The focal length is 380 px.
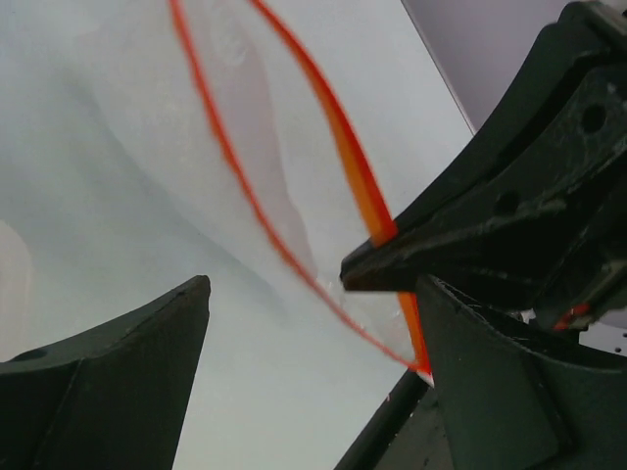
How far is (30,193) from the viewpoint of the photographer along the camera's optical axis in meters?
0.296

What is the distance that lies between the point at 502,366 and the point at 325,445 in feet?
1.239

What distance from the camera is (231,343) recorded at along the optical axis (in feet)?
1.191

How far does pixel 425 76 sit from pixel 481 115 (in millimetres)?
164

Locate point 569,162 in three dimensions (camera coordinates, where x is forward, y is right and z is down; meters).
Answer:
(0.112, 0.075, -0.021)

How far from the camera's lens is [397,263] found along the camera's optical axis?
0.151 meters

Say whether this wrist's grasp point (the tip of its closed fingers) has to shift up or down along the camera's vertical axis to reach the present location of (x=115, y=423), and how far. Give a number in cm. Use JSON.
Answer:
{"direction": "down", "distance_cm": 2.3}

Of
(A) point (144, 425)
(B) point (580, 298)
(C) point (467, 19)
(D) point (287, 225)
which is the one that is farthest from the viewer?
(C) point (467, 19)

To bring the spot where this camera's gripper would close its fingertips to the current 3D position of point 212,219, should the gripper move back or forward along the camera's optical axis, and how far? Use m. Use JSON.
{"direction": "forward", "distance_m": 0.222}

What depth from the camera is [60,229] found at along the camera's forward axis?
0.994 feet

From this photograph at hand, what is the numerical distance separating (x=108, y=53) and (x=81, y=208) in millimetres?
144

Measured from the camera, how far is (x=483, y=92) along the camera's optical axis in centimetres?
66.9

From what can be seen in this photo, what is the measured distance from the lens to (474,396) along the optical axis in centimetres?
9.6

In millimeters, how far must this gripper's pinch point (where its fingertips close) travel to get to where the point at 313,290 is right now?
275

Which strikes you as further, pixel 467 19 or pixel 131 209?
pixel 467 19

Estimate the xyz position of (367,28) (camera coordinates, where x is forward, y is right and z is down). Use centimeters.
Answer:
(54.3, 7.5, -29.0)

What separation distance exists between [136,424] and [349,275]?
9.8cm

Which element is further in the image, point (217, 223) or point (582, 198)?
point (217, 223)

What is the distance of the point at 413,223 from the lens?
5.91 inches

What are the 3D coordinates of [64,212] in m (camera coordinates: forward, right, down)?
(0.306, -0.201, -0.016)

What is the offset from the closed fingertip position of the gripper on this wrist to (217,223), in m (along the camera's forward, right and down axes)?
(0.224, -0.093, -0.027)

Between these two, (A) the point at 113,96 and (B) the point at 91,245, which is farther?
(A) the point at 113,96

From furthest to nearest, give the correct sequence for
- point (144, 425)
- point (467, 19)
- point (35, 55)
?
point (467, 19), point (35, 55), point (144, 425)

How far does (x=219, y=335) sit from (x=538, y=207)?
30.7cm

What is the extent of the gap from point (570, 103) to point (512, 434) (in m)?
0.096

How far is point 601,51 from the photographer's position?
0.358 feet

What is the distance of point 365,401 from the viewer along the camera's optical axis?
0.439 m
